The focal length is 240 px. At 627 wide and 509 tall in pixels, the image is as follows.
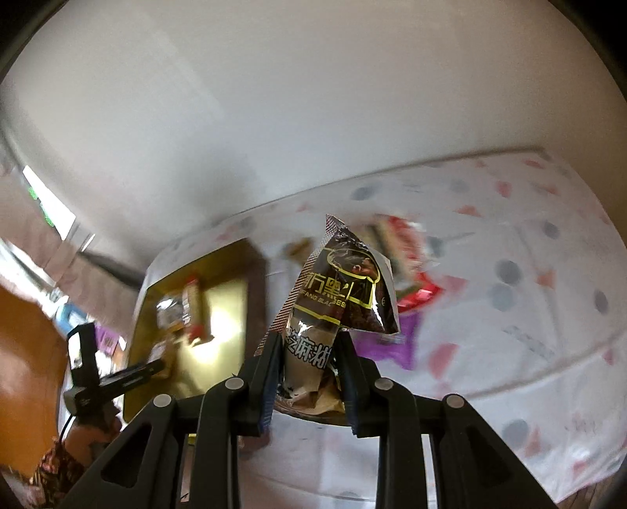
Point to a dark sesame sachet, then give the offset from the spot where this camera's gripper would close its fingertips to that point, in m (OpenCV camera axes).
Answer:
(345, 282), offset (0.014, -0.031, -0.028)

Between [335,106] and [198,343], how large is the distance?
420 mm

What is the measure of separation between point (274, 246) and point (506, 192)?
0.366 meters

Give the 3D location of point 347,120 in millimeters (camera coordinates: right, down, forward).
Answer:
(58, -228, 316)

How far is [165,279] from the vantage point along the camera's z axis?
410 mm

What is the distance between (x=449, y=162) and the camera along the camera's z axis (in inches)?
12.43

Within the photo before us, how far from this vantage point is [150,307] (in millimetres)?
398

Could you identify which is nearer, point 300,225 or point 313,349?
point 313,349

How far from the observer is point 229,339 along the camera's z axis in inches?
12.33

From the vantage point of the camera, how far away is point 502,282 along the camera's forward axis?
19.4cm

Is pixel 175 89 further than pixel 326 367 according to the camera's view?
Yes

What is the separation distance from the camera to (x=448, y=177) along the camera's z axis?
300 millimetres

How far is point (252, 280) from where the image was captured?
30.5 centimetres

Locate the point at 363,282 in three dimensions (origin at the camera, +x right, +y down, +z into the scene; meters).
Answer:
(0.023, 0.006, 0.101)

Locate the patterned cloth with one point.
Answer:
(529, 313)

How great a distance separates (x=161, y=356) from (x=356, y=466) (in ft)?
1.086

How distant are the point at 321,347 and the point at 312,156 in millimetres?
358

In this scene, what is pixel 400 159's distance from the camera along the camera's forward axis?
35.8cm

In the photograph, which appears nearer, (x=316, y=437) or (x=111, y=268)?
(x=316, y=437)
